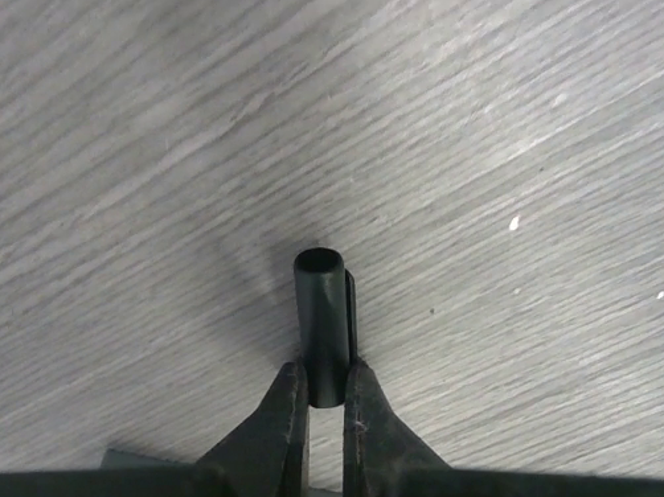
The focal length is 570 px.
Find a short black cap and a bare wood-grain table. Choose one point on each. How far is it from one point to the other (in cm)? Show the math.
Short black cap: pixel (323, 299), depth ≈ 12.2 cm
Bare wood-grain table: pixel (618, 187), depth ≈ 12.4 cm
Difference across the image ≈ 6.9 cm
Depth difference = 12.4 - 12.2 = 0.2 cm
Total distance = √(difference across the image² + depth difference²) = √(6.9² + 0.2²) = 6.9 cm
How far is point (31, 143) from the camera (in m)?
0.114
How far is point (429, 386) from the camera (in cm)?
15.6
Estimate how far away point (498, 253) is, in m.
0.132
